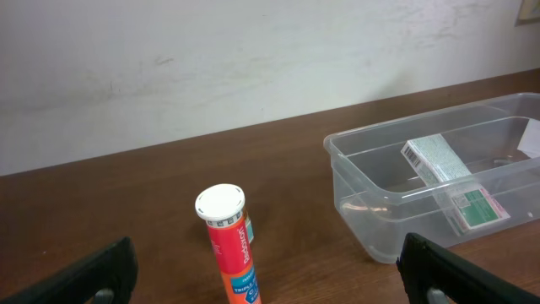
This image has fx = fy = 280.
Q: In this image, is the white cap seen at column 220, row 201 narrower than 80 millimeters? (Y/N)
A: Y
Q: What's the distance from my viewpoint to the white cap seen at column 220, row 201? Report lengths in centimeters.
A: 18.3 centimeters
